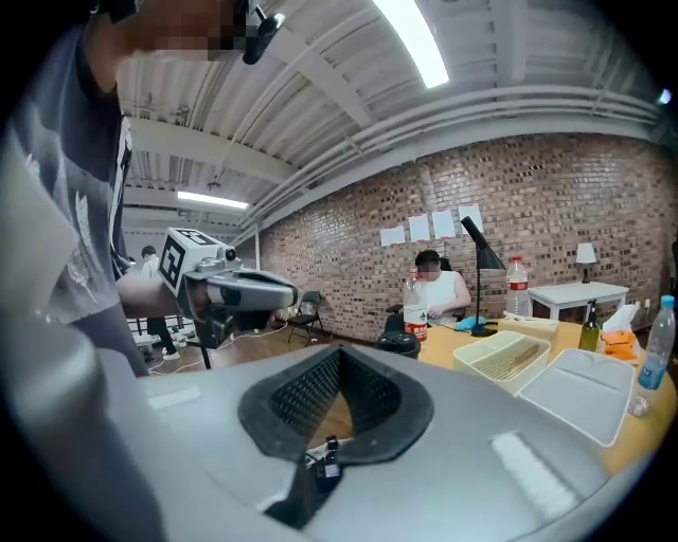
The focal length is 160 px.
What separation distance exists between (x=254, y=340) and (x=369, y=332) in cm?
197.8

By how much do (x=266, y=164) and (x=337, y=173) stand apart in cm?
112.7

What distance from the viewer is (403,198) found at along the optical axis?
1.770m

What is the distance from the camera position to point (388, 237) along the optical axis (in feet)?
6.244

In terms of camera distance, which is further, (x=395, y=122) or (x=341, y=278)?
(x=341, y=278)

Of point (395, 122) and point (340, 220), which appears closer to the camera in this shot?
point (395, 122)

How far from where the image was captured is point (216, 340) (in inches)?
6.69

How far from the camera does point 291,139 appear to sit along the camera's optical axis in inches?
73.41

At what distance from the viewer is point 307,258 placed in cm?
281.1

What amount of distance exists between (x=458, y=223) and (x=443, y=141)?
3.376ft

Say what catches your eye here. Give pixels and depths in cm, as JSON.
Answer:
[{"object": "person", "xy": [438, 283], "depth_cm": 127.0}]

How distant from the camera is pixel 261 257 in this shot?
3.948m

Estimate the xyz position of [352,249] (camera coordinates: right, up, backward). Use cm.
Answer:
(13.8, 23.6, -223.3)

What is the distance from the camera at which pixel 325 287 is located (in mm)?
2556

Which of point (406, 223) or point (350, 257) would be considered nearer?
point (406, 223)

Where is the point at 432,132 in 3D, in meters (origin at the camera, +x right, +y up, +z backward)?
(1.103, 1.631, -1.462)

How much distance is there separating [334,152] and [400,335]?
216.6cm

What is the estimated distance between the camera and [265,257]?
3.794 metres
